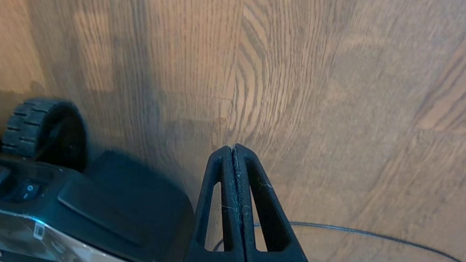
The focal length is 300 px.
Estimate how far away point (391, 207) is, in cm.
51.4
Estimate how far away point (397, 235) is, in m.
0.56
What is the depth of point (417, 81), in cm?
37.4
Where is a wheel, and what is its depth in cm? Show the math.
Pixel: (44, 136)
Edge pixels: (8, 120), (86, 138)
Span in the image = √((86 - 8)² + (138 - 120)²) = 80 px
Actual span ≈ 12.5 cm
Depth = focal length · actual span / span in the image = 300 · 12.5 / 80 = 46.9 cm
